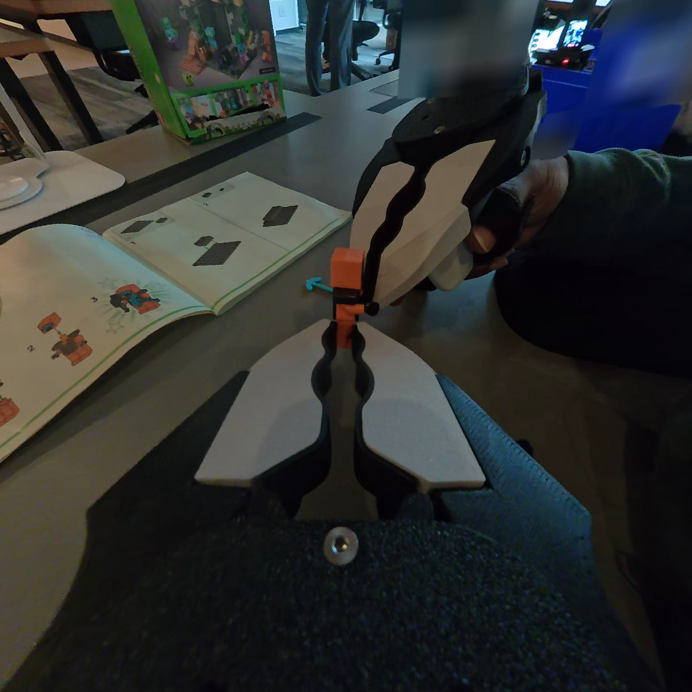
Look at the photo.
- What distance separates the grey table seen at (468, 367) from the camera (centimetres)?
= 22.5
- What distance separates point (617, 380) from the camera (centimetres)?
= 22.3
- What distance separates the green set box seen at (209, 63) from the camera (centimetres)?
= 41.4
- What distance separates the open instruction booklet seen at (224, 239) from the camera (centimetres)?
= 30.3
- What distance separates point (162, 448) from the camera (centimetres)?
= 6.9
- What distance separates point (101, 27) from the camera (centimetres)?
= 115.1
